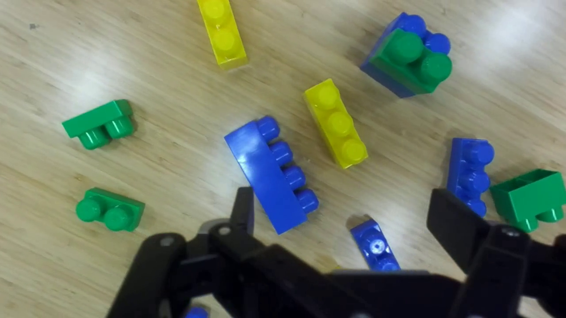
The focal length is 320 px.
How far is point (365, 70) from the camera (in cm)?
37.3
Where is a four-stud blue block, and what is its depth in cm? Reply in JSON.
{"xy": [268, 177], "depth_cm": 35.9}
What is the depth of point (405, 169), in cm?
39.2
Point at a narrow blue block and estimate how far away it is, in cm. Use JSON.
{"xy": [374, 243], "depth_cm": 36.3}
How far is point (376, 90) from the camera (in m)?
0.38
